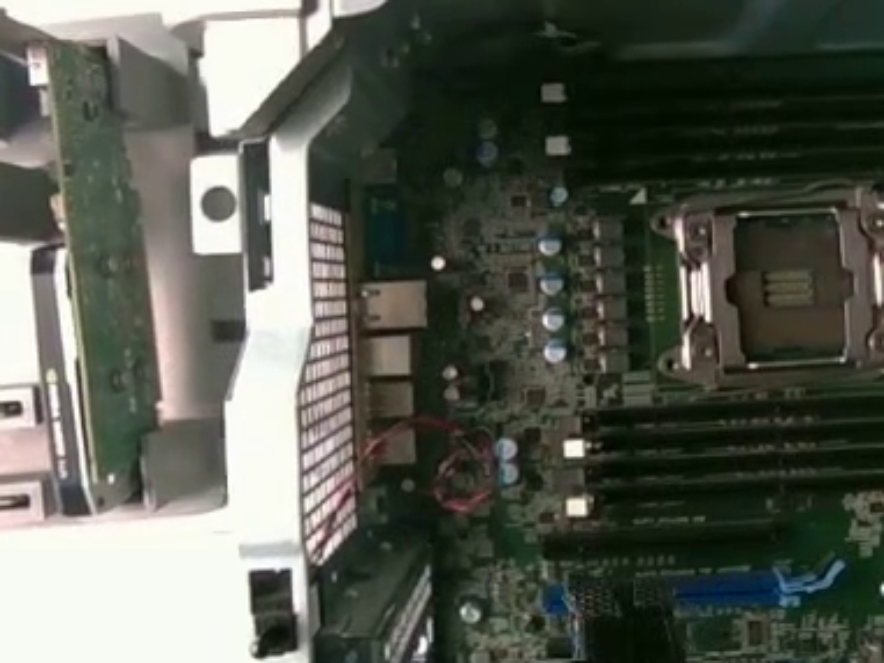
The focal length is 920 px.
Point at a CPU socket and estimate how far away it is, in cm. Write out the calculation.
Location: (783, 270)
Opposite edges: (779, 191), (788, 381)
Size in the image = √((788 - 779)² + (381 - 191)²) = 190 px
Physical size ≈ 7.4 cm
Distance = focal length × physical size / size in the image = 920 × 7.4 / 190 = 35.8 cm
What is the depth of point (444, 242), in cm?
36.0
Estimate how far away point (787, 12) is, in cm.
31.0
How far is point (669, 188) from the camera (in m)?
0.361
